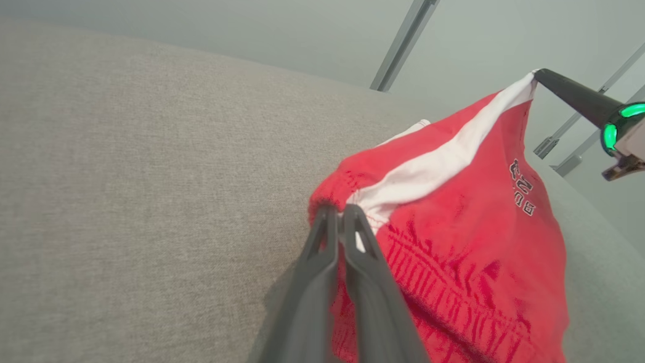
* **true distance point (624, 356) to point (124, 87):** 44.5 cm
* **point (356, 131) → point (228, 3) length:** 41.5 cm
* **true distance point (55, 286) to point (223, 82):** 20.5 cm
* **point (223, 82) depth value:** 27.8 cm
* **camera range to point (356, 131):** 29.7 cm
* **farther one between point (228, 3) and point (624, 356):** point (228, 3)
